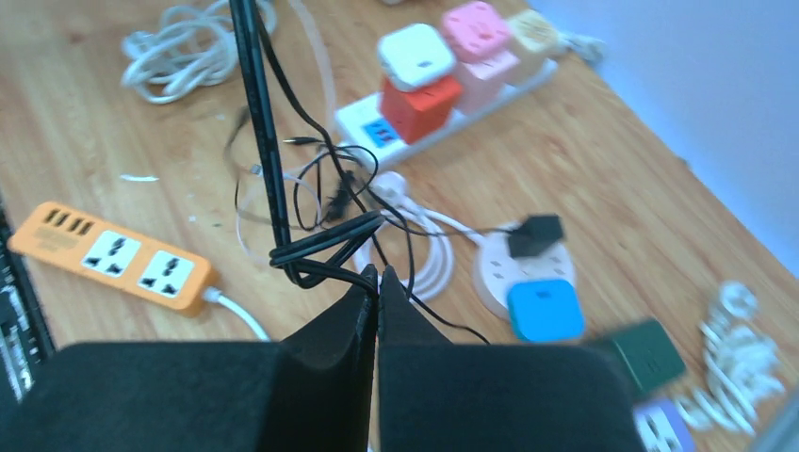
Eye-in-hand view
> The purple power strip at (664,433): which way does the orange socket strip at (65,237) have to move to get there, right or left?
Right
> In this wrist-camera shot, is the black plug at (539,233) to the right or the left of the purple power strip at (664,433)?
Left
> Moving the black plug toward the purple power strip at (664,433): up or down, as seen in the picture?
Down
> Which way, up or down in the image, would the purple power strip at (664,433) have to slide to end up at the orange socket strip at (65,237)?
Up
